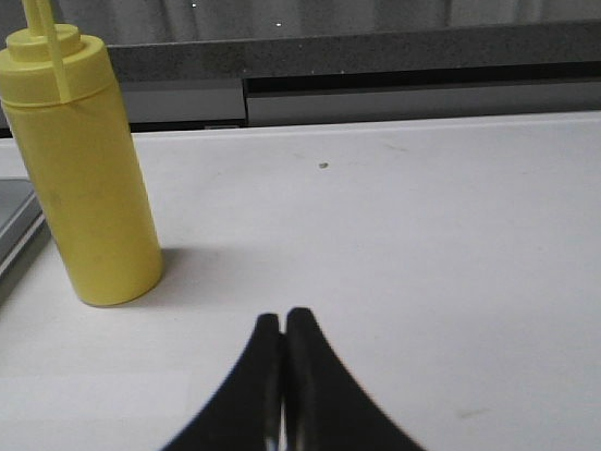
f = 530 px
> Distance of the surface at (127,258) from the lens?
34.2 cm
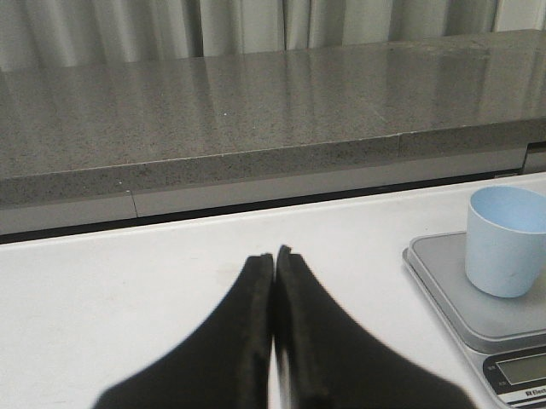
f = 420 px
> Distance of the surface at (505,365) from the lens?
34.8 cm
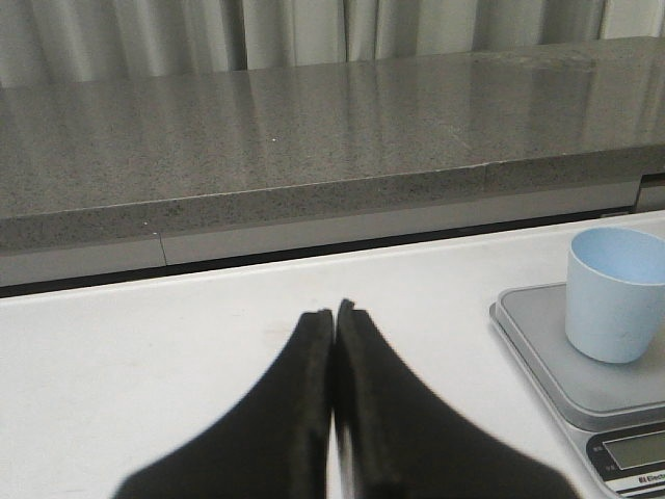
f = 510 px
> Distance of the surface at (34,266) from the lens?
55.1 cm
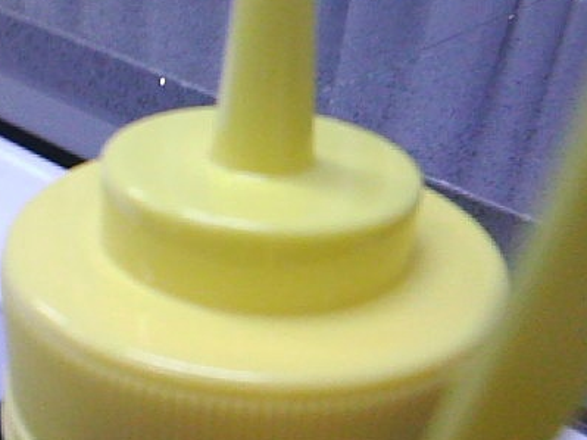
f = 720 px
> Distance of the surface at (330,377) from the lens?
6.5 cm
